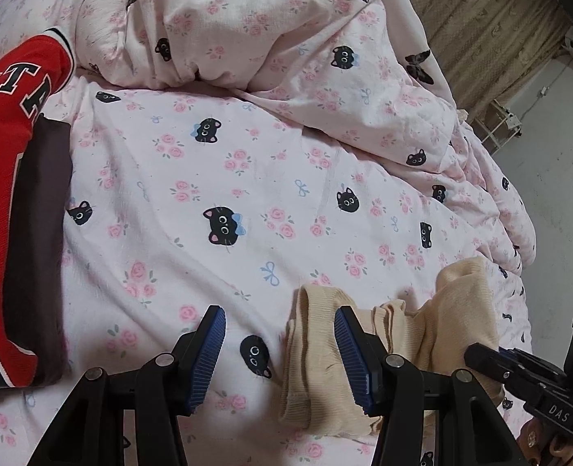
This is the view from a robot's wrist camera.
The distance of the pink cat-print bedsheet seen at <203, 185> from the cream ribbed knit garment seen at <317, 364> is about 17 cm.
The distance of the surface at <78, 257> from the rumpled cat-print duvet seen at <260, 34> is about 26 cm.
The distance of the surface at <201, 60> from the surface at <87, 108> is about 14 cm.
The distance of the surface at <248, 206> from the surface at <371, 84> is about 19 cm.
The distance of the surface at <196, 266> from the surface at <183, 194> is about 8 cm.
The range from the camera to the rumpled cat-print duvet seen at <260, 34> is 20 cm.
